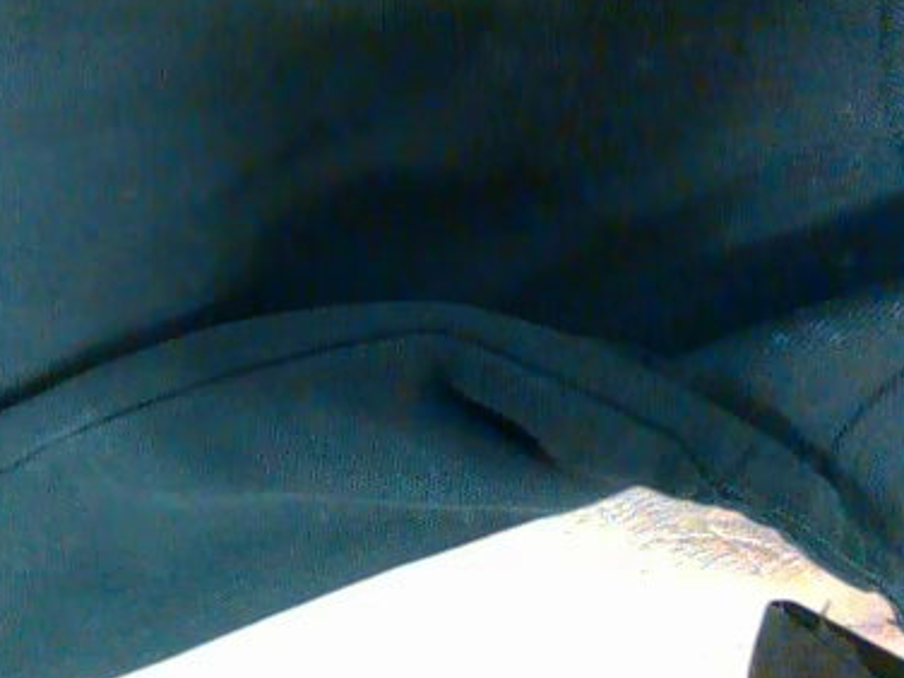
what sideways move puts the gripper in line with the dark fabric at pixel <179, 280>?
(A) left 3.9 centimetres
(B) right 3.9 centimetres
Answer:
A
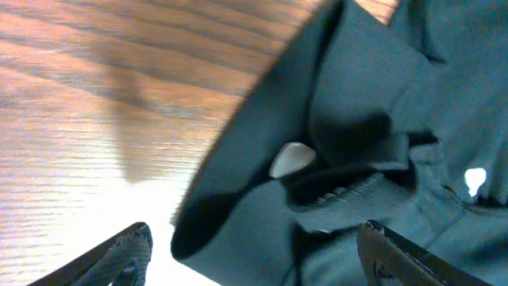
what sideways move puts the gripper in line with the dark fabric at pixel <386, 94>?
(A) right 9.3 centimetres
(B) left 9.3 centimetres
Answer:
A
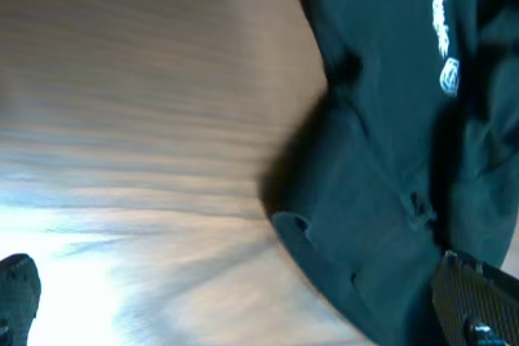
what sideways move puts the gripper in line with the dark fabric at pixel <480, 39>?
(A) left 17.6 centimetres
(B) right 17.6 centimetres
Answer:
B
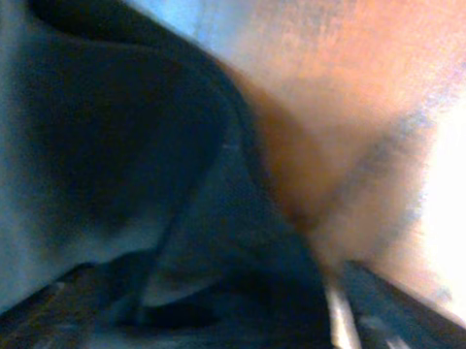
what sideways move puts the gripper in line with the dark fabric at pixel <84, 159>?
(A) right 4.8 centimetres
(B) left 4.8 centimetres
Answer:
B
